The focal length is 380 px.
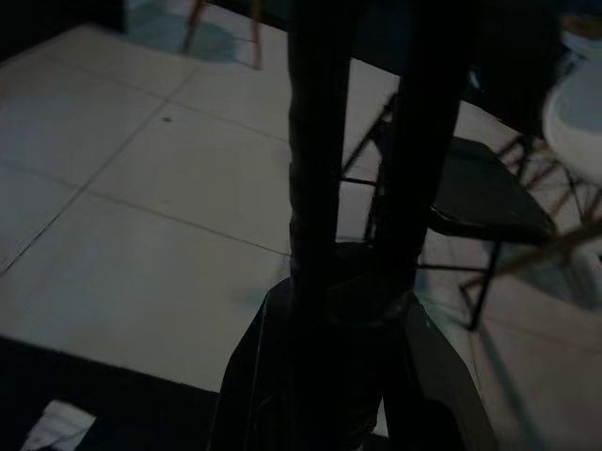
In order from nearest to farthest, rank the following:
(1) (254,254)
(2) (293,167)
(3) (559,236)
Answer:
(2) (293,167) → (3) (559,236) → (1) (254,254)

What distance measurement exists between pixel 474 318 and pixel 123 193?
38.71 inches

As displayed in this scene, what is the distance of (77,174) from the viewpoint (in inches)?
39.56

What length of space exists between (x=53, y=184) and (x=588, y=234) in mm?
1299

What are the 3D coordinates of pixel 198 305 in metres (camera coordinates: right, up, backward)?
(-0.227, -0.188, -0.856)

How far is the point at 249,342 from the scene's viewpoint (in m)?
0.07

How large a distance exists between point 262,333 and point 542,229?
907mm

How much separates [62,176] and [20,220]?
16.5 centimetres

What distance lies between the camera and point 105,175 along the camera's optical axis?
1.03 meters

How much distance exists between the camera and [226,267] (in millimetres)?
946

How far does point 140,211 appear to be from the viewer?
983 mm

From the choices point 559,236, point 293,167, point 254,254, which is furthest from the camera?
point 254,254

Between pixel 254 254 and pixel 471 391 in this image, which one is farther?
pixel 254 254

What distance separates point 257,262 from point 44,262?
46.8 centimetres

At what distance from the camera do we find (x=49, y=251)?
0.84 metres

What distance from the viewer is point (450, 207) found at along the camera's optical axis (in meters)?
0.77

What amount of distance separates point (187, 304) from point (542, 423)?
85.4 centimetres

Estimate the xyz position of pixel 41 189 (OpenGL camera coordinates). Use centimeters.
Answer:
(-63.2, 7.9, -93.9)

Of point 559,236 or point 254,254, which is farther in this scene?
point 254,254

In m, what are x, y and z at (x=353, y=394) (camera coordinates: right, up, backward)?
(0.011, -0.034, -0.077)

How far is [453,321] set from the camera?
3.347 feet

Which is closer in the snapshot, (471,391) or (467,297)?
(471,391)

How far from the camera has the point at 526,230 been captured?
80.3cm
